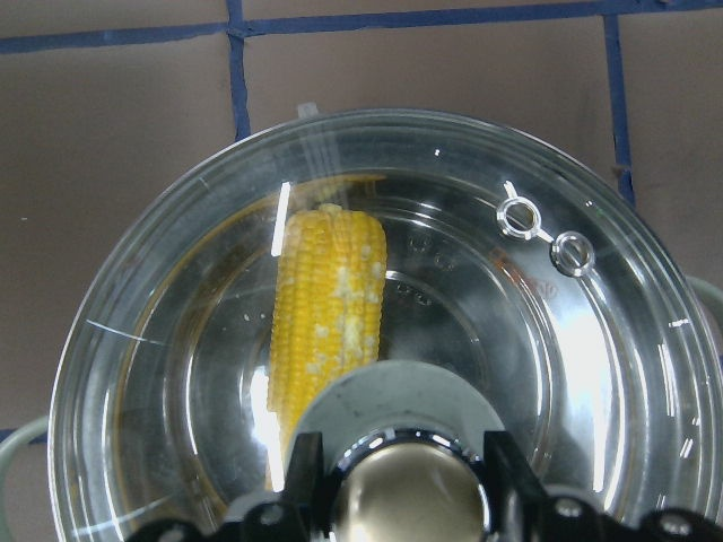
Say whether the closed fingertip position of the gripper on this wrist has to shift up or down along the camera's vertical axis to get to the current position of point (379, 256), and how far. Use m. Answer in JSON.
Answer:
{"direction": "up", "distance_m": 0.064}

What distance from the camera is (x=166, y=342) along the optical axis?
0.224 meters

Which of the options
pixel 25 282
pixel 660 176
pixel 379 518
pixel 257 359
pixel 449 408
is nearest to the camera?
pixel 379 518

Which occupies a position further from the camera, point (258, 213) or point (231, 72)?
point (231, 72)

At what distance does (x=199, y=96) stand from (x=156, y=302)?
174mm

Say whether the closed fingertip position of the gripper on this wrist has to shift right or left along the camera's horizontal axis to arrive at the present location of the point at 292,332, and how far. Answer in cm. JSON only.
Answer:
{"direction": "left", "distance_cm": 4.4}

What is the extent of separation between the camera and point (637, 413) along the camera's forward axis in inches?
8.26

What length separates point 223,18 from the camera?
327mm

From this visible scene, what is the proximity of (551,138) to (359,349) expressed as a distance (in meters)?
0.199

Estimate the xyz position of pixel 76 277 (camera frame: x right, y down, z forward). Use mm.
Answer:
(-175, 4, 319)

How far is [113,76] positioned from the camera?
1.058ft

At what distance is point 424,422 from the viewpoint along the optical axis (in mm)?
143

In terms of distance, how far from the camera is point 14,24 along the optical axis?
0.320m

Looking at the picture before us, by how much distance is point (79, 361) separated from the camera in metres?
0.184

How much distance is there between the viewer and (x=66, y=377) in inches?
7.14

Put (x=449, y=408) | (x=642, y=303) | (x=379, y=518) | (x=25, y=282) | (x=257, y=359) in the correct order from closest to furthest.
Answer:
(x=379, y=518)
(x=449, y=408)
(x=642, y=303)
(x=257, y=359)
(x=25, y=282)

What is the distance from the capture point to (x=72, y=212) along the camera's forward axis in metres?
0.319

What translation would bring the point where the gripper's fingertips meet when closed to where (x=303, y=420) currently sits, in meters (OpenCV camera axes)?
(-0.029, -0.014, -0.007)

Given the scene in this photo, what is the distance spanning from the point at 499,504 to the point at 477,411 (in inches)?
1.07

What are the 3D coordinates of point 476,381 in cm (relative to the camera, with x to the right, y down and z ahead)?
(6.2, 6.1, 29.2)

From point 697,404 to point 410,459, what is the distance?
0.131 meters

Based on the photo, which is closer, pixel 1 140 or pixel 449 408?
pixel 449 408

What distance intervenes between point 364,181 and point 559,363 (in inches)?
5.30

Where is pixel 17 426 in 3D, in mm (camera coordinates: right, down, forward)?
(-209, 94, 315)

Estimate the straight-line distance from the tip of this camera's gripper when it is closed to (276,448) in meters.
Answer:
0.095

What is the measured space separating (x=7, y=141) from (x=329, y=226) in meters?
0.226

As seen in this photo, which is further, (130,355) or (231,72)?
(231,72)
